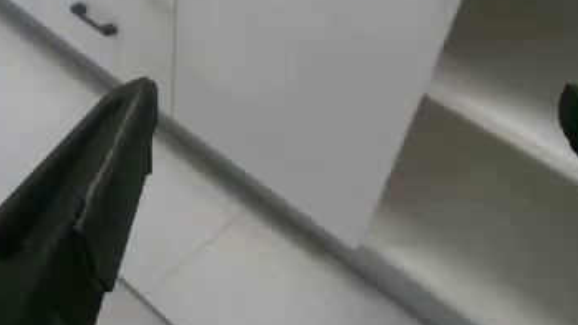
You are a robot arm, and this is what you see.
As far as I can tell, the point at column 269, row 43 is 0.692 m from the camera.
Measured in 3D, the distance from the point at column 100, row 5 to the point at column 168, row 77 is 0.177 m.
The distance from the camera to the point at column 168, row 77 comes out to 0.883 m.
The camera is separated from the point at column 411, row 267 by 0.763 m.
In this image, the depth of the point at column 100, row 5 is roughly 0.909 m.
From the camera's viewpoint, the farther of the point at column 194, row 161 and the point at column 302, row 138 is the point at column 194, row 161.
In this image, the depth of the point at column 83, row 42 is roughly 1.015 m.
distance from the point at column 269, row 43 to the point at column 302, row 138 is roughly 0.138 m
